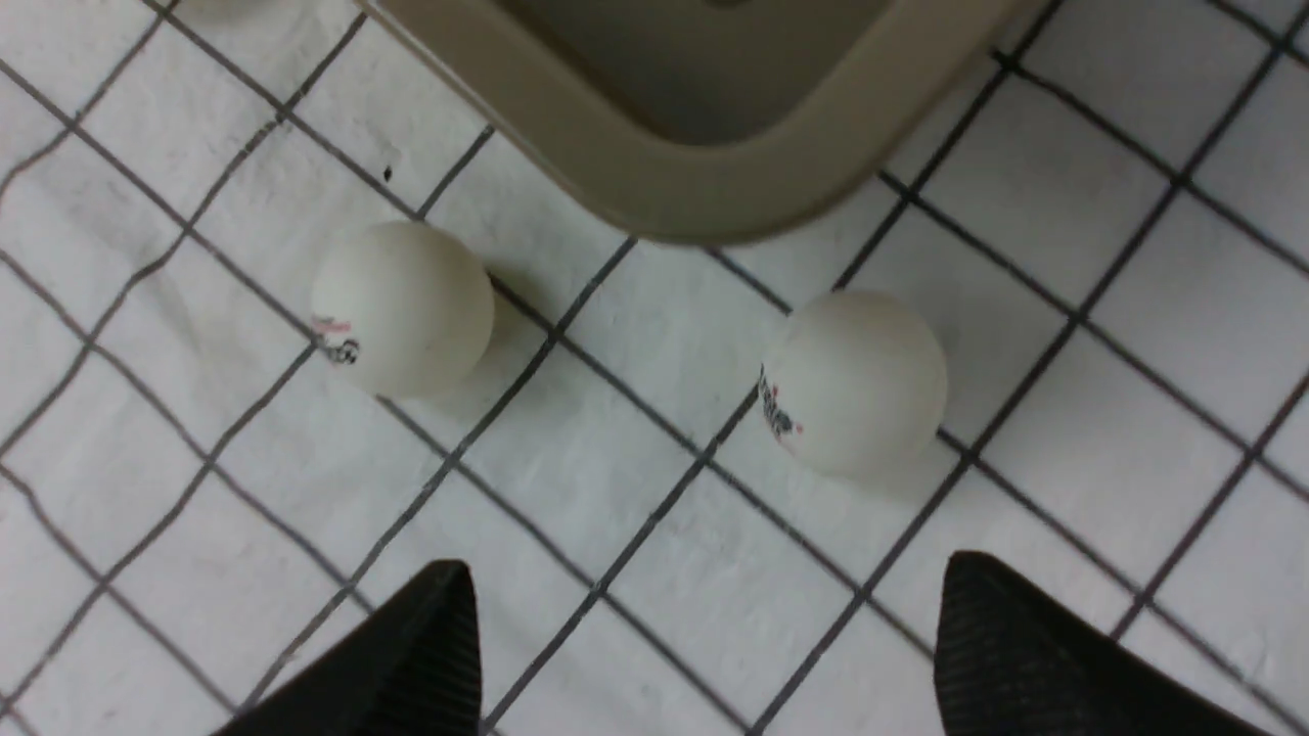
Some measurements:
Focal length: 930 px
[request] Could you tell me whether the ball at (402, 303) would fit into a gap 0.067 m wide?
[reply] Yes.
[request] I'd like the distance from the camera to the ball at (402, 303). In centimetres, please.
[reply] Its depth is about 19.8 cm.
